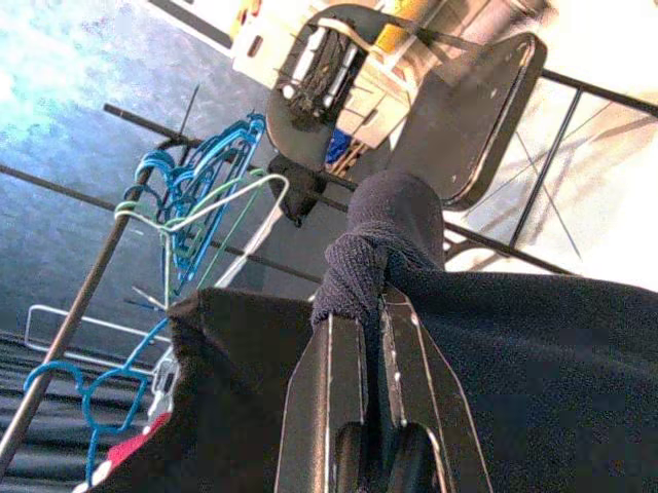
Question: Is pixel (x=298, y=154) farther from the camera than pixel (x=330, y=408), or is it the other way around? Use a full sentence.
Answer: Depth comparison of pixel (x=298, y=154) and pixel (x=330, y=408): the farther is pixel (x=298, y=154).

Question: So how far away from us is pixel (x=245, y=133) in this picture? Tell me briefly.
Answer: The scene depth at pixel (x=245, y=133) is 73.8 cm.

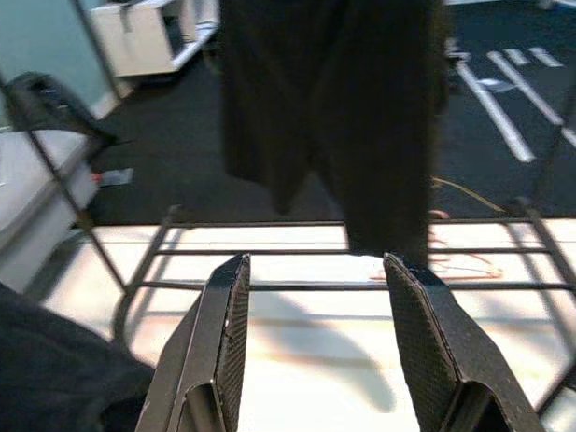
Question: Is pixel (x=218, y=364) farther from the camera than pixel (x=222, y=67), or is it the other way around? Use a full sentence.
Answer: Depth comparison of pixel (x=218, y=364) and pixel (x=222, y=67): the farther is pixel (x=222, y=67).

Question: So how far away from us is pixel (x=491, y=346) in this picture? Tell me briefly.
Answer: The scene depth at pixel (x=491, y=346) is 7.5 cm.

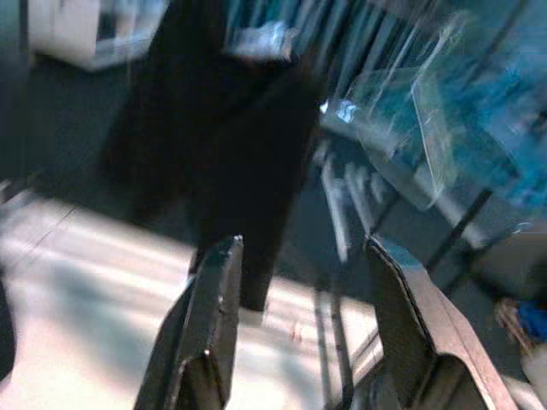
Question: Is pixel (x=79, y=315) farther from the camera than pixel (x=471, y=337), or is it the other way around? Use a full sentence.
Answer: Depth comparison of pixel (x=79, y=315) and pixel (x=471, y=337): the farther is pixel (x=79, y=315).

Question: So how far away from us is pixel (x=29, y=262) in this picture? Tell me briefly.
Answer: The scene depth at pixel (x=29, y=262) is 93.5 cm.

